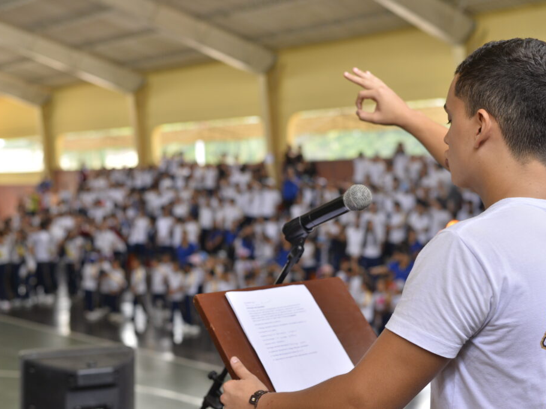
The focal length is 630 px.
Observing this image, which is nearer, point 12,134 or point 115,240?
point 115,240

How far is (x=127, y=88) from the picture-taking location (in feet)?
68.6

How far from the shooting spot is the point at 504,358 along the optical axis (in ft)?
3.66

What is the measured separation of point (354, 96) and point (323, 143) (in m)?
1.90

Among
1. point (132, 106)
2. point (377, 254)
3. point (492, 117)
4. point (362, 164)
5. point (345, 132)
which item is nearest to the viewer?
point (492, 117)

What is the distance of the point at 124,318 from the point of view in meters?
12.6

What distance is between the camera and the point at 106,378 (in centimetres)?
307

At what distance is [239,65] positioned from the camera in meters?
17.0

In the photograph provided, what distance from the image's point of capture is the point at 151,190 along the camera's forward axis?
57.8 ft

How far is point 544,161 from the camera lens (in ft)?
3.89

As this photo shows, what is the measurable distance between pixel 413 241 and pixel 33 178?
2090cm

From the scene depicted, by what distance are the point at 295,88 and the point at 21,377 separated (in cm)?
1474

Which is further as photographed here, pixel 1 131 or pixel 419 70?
pixel 1 131

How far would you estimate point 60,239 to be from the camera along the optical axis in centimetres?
1584

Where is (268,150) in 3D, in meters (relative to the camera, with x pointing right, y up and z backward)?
(-0.12, 1.52, -17.69)

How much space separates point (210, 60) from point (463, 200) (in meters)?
10.3

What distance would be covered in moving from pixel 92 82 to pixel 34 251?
9833 mm

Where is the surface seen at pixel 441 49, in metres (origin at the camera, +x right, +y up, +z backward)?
(3.77, 3.48, -14.13)

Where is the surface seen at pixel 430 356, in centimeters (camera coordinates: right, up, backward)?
(27, -26, -109)

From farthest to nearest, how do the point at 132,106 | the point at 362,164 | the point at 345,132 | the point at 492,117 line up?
the point at 132,106
the point at 345,132
the point at 362,164
the point at 492,117

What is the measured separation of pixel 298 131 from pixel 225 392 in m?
17.0

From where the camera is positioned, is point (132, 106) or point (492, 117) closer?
point (492, 117)

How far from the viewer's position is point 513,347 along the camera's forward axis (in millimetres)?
1109
